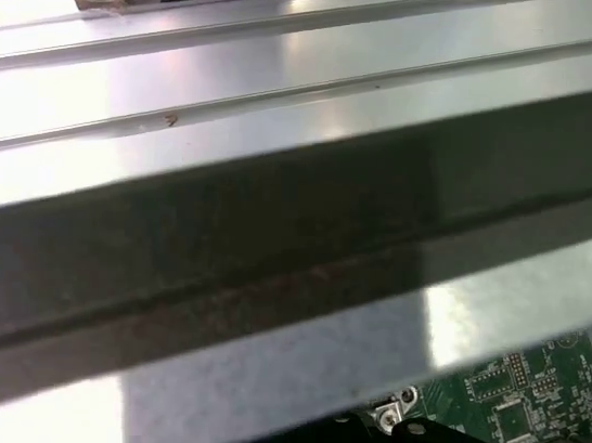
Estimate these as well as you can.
Q: What's the depth to pixel x=248, y=17?
A: about 215 mm
Q: Is pixel x=454, y=29 nearer the camera than pixel x=441, y=401 is? True or false?
A: false
Q: In this picture, how far from the camera is pixel x=503, y=364?
A: about 197 mm
Q: Tell me the distance from the viewpoint to pixel x=354, y=88.
A: about 212 mm
Q: Check: pixel x=231, y=13 nearer than 350 mm to camera? True or false?
A: true
Q: Give the depth of pixel x=13, y=109 relative to the camera.
A: about 187 mm
